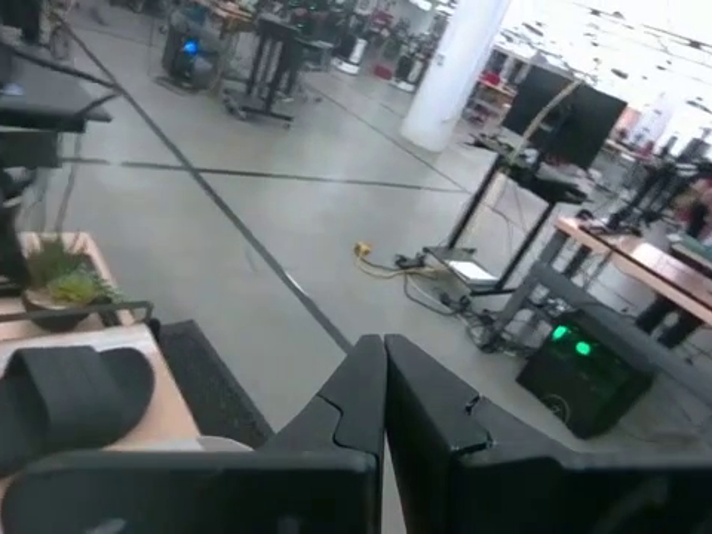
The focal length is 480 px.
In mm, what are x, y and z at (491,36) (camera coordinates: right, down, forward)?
(1397, -2386, 5018)

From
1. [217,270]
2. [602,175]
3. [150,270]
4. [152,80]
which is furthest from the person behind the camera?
[152,80]

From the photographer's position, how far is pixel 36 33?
4.190 feet

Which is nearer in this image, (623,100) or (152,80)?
(623,100)

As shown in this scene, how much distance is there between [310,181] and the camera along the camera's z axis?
4.135 meters

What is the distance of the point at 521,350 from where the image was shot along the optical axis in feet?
9.909

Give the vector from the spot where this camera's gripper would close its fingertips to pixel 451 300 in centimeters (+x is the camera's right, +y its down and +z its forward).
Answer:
(62.9, 20.5, 313.9)

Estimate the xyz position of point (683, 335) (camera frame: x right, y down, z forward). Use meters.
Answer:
(1.721, 0.364, 2.582)

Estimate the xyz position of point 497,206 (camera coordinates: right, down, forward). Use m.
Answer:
(1.120, -0.477, 3.869)

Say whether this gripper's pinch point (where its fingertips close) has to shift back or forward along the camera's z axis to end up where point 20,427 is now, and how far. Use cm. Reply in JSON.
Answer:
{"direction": "forward", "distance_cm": 27.2}

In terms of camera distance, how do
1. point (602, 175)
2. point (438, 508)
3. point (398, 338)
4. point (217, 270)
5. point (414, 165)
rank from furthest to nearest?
point (414, 165) → point (602, 175) → point (217, 270) → point (398, 338) → point (438, 508)

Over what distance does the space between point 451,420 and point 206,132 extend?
176.21 inches

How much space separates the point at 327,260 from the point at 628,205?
5.996ft

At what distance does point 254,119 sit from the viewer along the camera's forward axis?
496.8 centimetres

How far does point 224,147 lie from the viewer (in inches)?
158.83

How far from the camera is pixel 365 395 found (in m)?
0.075

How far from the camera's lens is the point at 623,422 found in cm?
277.1

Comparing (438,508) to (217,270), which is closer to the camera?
(438,508)

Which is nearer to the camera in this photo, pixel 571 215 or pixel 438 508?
pixel 438 508

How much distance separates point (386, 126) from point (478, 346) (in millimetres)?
4017

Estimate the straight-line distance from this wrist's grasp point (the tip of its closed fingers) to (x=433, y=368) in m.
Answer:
0.023

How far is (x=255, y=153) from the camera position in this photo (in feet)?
13.681

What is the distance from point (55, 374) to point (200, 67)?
5198 mm

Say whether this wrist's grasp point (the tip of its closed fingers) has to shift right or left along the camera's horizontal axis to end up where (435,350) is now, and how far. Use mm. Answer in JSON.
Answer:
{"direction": "right", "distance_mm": 433}

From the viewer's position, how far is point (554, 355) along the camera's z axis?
8.786ft

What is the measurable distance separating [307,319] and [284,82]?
3.559 m

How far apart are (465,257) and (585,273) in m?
0.825
